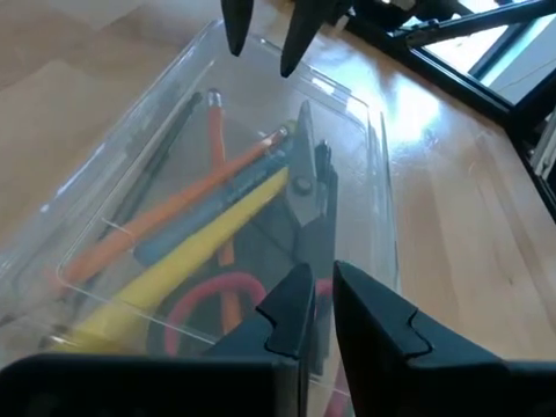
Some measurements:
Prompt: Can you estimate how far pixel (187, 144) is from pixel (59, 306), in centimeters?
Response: 11.0cm

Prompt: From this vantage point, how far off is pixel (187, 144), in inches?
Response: 8.1in

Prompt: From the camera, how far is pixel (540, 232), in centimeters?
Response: 37.5cm

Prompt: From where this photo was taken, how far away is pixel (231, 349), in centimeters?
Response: 5.9cm

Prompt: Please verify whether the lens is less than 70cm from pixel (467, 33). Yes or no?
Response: yes

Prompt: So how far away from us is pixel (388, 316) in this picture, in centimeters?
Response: 7.0cm

